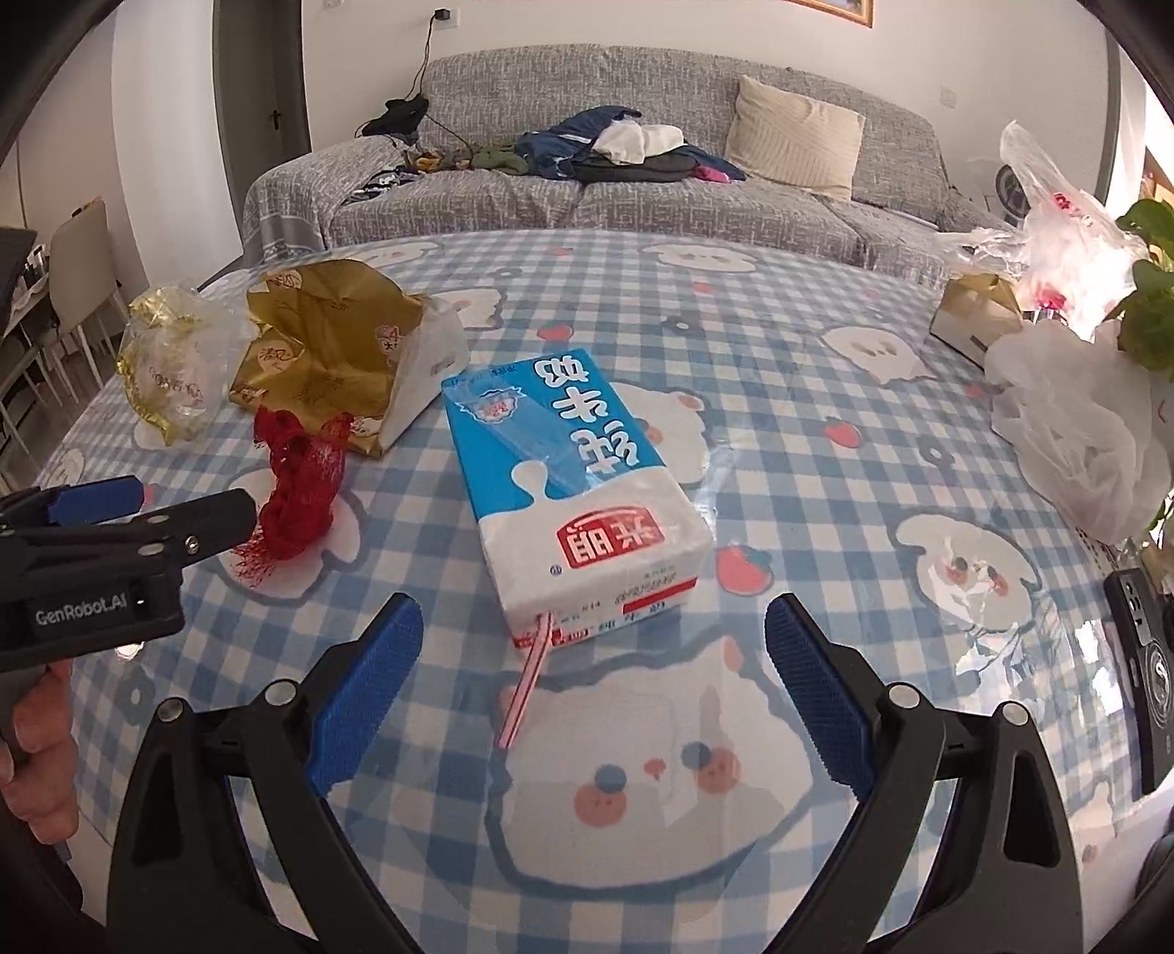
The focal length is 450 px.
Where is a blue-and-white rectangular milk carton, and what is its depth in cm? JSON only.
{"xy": [593, 538], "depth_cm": 12.9}
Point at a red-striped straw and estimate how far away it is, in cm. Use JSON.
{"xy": [540, 643], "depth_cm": 11.8}
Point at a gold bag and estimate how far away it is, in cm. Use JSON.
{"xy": [336, 326], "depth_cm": 21.7}
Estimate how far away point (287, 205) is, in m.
0.782
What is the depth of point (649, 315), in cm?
30.6
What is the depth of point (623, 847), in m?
0.101
